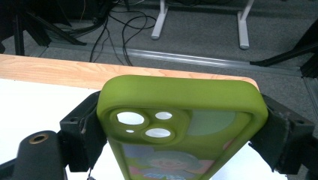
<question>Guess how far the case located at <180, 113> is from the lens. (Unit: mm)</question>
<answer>Maybe 69 mm.</answer>
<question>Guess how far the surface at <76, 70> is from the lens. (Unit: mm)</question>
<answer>Maybe 446 mm.</answer>
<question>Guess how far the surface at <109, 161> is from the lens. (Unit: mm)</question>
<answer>Maybe 292 mm.</answer>
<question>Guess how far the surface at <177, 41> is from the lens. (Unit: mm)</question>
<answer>Maybe 1420 mm.</answer>
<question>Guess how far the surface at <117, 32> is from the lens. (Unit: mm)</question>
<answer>Maybe 1509 mm.</answer>
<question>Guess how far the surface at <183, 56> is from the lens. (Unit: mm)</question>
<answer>Maybe 1300 mm.</answer>
